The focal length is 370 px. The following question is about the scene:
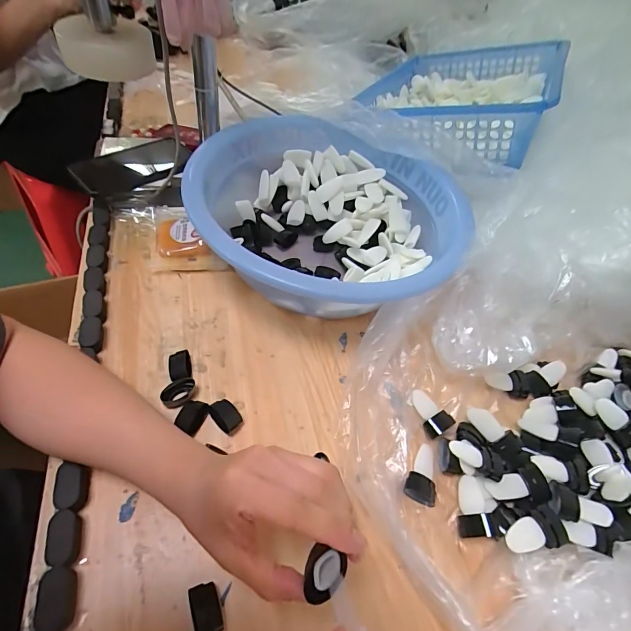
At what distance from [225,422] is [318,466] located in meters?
0.146

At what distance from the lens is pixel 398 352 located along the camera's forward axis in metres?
0.413

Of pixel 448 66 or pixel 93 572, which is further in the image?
pixel 448 66

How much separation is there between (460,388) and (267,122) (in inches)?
18.28

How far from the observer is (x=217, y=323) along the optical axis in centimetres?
43.7

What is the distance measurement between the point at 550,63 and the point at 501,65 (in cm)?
9.4

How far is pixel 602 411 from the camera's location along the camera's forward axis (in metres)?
0.395

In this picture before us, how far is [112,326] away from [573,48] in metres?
0.956

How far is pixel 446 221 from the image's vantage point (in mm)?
487

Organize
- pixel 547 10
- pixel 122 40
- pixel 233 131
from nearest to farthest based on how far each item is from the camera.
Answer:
pixel 122 40
pixel 233 131
pixel 547 10

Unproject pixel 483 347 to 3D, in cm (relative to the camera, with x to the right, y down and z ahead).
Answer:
(18.3, 3.5, 40.1)

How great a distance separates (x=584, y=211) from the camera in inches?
19.10

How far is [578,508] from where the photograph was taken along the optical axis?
0.328 meters

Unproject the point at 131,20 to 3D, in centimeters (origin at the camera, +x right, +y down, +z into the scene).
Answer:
(-20.4, -32.9, 41.0)

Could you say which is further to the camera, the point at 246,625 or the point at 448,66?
the point at 448,66

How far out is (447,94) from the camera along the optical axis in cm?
81.2

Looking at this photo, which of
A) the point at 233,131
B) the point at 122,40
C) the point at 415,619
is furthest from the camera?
the point at 233,131

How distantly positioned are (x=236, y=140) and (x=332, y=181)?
14.6 centimetres

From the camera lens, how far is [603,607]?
264 millimetres

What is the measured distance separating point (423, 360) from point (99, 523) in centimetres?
34.6

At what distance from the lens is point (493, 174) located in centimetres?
51.2

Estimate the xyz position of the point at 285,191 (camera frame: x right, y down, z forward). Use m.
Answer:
(-0.046, -0.193, 0.571)

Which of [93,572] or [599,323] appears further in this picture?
[599,323]
